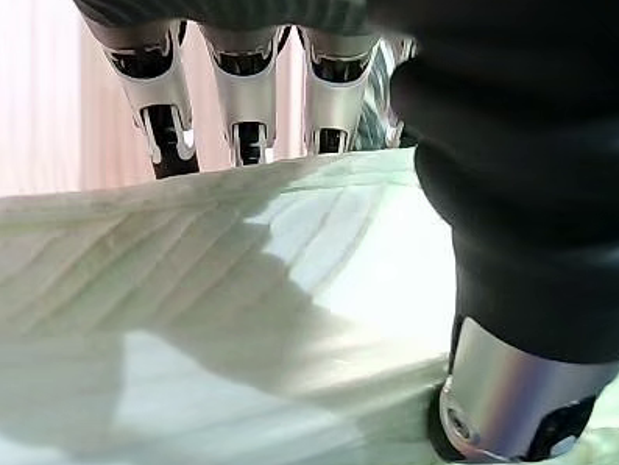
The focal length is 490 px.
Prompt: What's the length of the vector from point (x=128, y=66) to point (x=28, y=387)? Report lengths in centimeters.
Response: 7.6 cm

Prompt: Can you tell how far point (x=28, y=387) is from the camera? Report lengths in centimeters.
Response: 10.2 cm

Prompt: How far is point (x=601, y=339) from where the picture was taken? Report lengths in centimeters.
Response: 7.2 cm

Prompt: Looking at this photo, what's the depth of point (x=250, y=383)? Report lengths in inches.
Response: 4.2 in

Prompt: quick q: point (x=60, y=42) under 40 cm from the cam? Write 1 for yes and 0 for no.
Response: 1

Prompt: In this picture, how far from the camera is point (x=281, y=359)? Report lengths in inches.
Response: 4.3 in

